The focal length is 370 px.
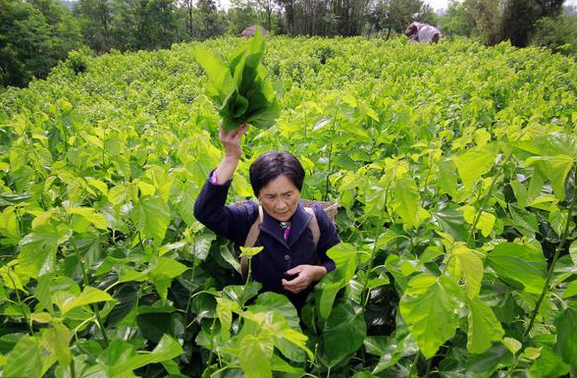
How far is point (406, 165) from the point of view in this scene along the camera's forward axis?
4.03 feet

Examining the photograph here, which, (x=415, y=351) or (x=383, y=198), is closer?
(x=415, y=351)

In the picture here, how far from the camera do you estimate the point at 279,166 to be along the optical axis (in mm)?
1557

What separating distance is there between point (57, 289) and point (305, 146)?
64.0 inches

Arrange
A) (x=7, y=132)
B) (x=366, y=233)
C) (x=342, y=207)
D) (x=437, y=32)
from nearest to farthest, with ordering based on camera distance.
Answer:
1. (x=366, y=233)
2. (x=342, y=207)
3. (x=7, y=132)
4. (x=437, y=32)

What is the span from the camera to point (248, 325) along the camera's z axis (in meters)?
0.86

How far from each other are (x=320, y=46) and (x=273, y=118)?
13533 mm

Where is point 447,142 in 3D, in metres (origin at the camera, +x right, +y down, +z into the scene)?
(1.31, -0.38, 3.04)

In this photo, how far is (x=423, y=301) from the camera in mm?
774

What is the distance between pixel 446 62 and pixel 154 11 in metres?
38.2

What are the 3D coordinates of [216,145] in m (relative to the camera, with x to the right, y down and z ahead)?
(-0.52, -0.31, 2.66)

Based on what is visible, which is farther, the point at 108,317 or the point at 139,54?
the point at 139,54

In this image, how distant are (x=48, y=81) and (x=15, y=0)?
23586 mm

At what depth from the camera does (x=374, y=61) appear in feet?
30.1

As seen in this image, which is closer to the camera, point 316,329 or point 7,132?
point 316,329

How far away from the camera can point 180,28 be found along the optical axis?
43905mm

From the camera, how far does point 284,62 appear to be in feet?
32.1

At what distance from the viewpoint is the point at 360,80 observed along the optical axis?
6379 mm

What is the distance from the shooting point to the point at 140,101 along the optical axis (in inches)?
224

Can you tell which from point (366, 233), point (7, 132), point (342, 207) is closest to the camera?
point (366, 233)

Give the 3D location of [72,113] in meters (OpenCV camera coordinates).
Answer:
(-1.42, -0.50, 2.42)

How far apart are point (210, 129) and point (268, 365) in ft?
7.52

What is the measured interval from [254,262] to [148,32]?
44219 millimetres
